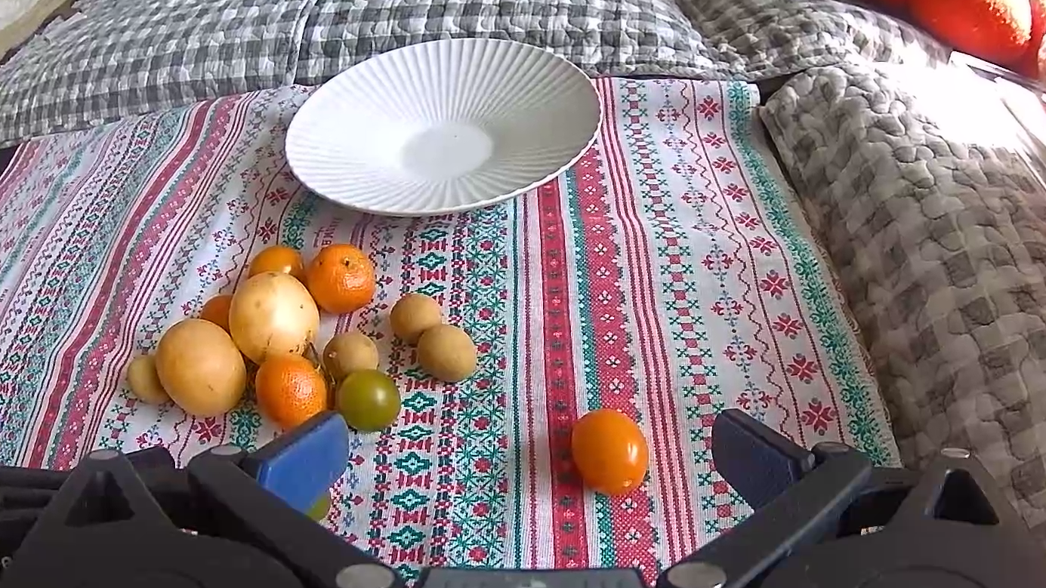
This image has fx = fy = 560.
**Question:** Project the centers of the orange tomato at (607, 440) and the small brown kiwi-like fruit at (443, 349) onto the image's horizontal axis. Which end of the resulting interval, left or right, comes from the small brown kiwi-like fruit at (443, 349)?
**Answer:** left

**Question:** If the robot must leave behind whichever item appears nearer the bottom of the photo, which of the orange tomato at (607, 440) or the small brown kiwi-like fruit at (443, 349) does it take?
**Answer:** the small brown kiwi-like fruit

